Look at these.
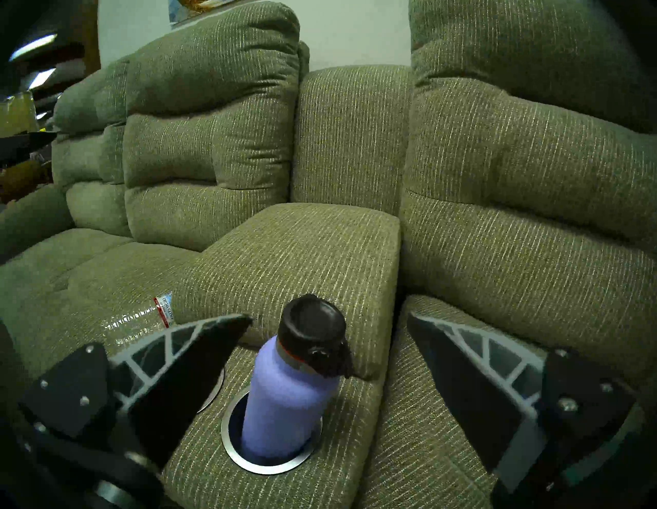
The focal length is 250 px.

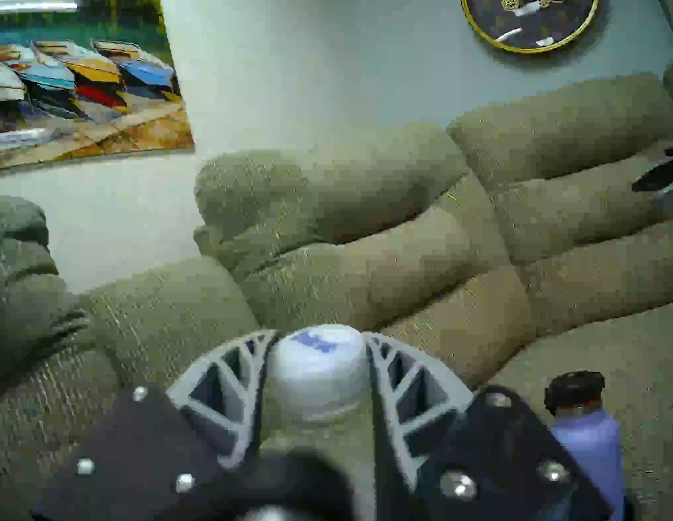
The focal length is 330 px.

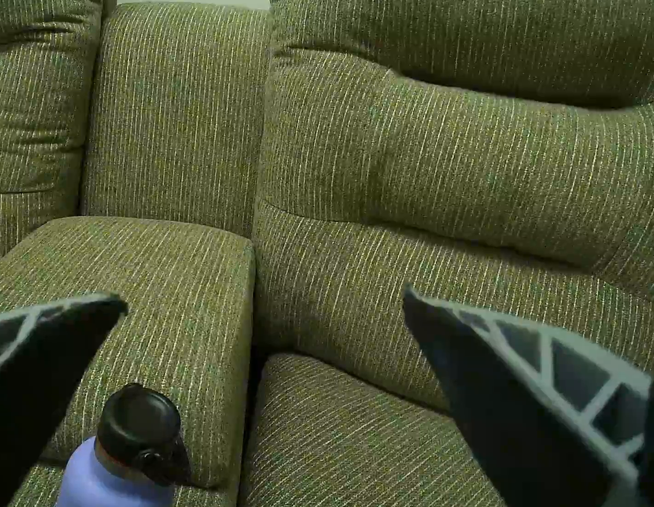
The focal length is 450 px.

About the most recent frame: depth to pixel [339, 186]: 59.4 centimetres.
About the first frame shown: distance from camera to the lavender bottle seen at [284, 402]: 17.8 centimetres.
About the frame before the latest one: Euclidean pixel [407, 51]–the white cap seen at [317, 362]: 174.9 centimetres.
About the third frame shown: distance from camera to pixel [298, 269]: 62.4 centimetres.
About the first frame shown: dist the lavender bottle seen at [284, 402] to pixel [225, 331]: 11.9 centimetres.
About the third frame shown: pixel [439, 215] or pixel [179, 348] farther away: Pixel [439, 215].
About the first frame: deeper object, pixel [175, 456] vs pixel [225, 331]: Pixel [175, 456].
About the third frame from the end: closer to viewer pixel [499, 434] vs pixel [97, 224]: Pixel [499, 434].
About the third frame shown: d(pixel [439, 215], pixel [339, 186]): 13.2 centimetres.
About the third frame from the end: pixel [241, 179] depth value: 59.5 centimetres.
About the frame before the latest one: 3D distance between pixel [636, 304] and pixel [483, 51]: 116.8 centimetres.
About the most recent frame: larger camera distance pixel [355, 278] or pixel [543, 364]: Pixel [355, 278].
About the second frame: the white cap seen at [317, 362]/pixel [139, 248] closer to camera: The white cap seen at [317, 362].
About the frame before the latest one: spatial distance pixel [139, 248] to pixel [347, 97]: 120.7 centimetres.
